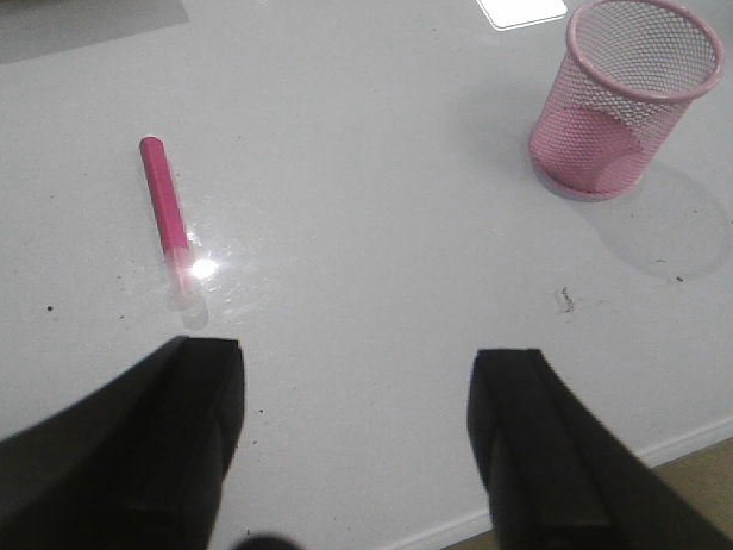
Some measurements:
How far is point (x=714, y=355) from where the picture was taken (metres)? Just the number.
0.351
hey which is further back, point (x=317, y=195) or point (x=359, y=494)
point (x=317, y=195)
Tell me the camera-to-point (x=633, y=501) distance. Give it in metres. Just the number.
0.076
